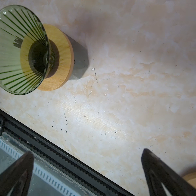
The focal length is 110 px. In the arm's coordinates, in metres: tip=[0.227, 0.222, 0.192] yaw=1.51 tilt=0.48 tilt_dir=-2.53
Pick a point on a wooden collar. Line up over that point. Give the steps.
Wooden collar: pixel (65, 55)
Where the gripper would land: (109, 107)
Offset right in the picture: about -0.056 m
Offset up in the picture: about 0.096 m
Picture right, in the arm's axes = (cos(yaw), sin(yaw)) = (cos(1.51), sin(1.51)) = (0.061, 0.998)
Picture up, in the arm's axes = (-sin(yaw), cos(yaw)) = (-0.998, 0.061)
Move = offset right * picture right + offset up * picture up = -0.056 * (0.061, 0.998) + 0.096 * (-0.998, 0.061) = (-0.099, -0.050) m
New position = tip + move = (0.227, 0.222) + (-0.099, -0.050) = (0.128, 0.172) m
Distance to move = sqrt((-0.099)^2 + (-0.050)^2) = 0.111 m
Lined up before the move (within 0.02 m)? 0.111 >= 0.02, so no
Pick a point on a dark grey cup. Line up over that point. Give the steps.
Dark grey cup: pixel (78, 59)
Where the gripper would land: (109, 107)
Offset right in the picture: about -0.076 m
Offset up in the picture: about 0.111 m
Picture right, in the arm's axes = (cos(yaw), sin(yaw)) = (cos(1.51), sin(1.51)) = (0.061, 0.998)
Picture up, in the arm's axes = (-sin(yaw), cos(yaw)) = (-0.998, 0.061)
Move = offset right * picture right + offset up * picture up = -0.076 * (0.061, 0.998) + 0.111 * (-0.998, 0.061) = (-0.115, -0.069) m
New position = tip + move = (0.227, 0.222) + (-0.115, -0.069) = (0.112, 0.153) m
Distance to move = sqrt((-0.115)^2 + (-0.069)^2) = 0.134 m
Lined up before the move (within 0.02 m)? 0.134 >= 0.02, so no
